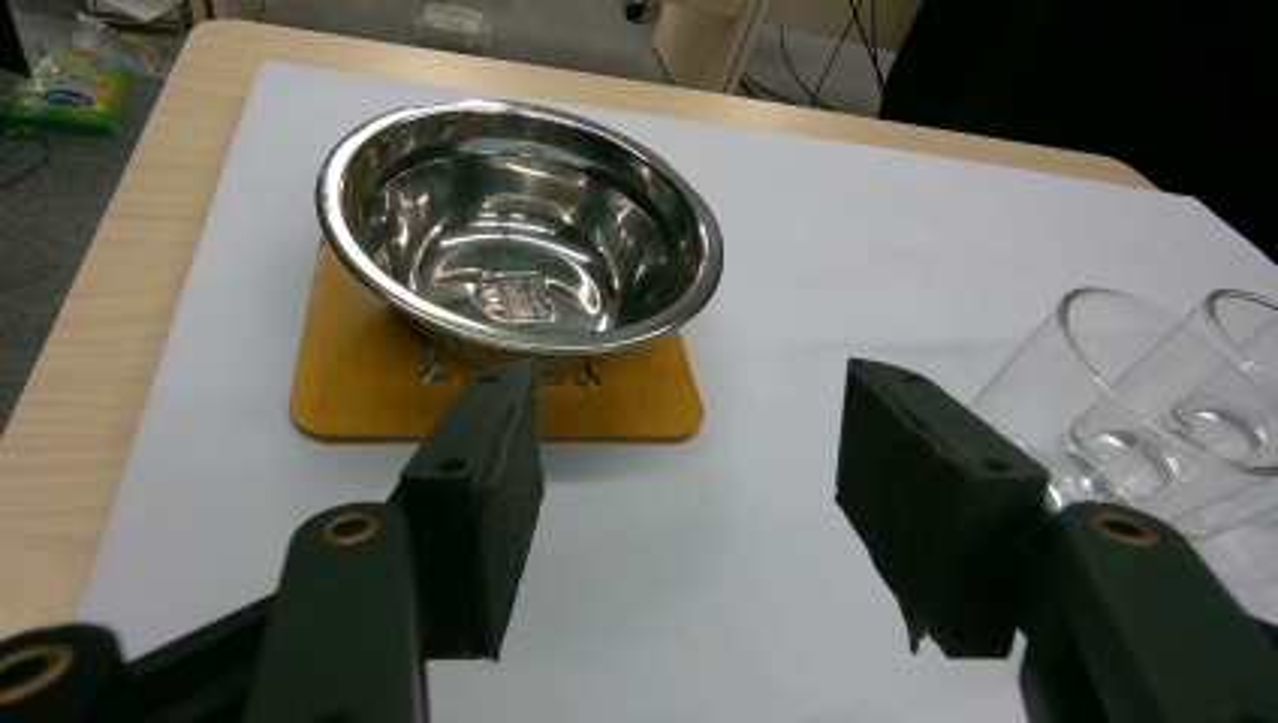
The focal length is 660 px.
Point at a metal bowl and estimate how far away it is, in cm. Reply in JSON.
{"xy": [519, 227], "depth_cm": 27.4}
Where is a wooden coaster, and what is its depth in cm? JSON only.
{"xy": [366, 399], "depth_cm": 21.3}
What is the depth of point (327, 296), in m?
0.237
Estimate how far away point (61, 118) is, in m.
1.180
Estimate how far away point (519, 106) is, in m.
0.266
